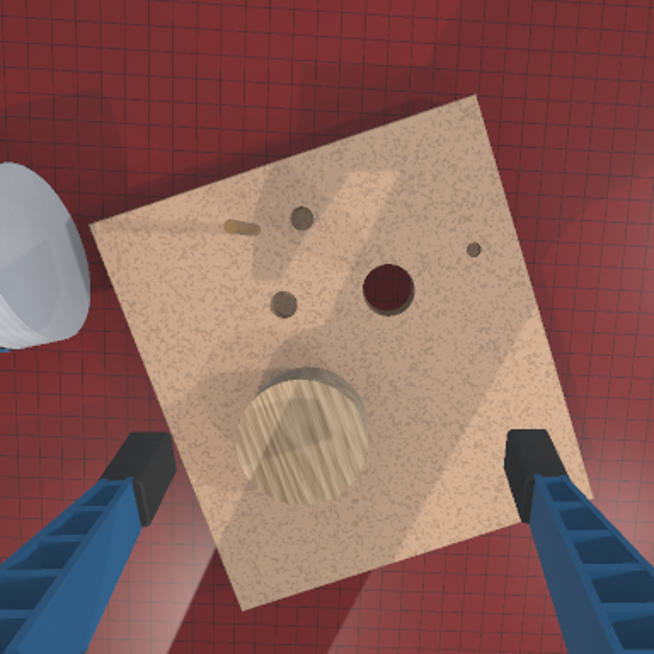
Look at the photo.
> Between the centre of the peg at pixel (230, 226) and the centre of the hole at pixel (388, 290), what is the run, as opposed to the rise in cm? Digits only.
5
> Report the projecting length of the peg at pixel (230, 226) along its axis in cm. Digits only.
4
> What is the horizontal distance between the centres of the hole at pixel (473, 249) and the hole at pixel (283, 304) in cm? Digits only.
7
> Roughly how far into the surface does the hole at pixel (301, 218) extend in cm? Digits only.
1
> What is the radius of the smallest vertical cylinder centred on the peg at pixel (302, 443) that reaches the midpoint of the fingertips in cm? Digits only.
2
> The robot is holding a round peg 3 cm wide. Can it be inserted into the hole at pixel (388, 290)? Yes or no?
No.
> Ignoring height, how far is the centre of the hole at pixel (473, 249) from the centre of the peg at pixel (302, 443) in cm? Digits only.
9
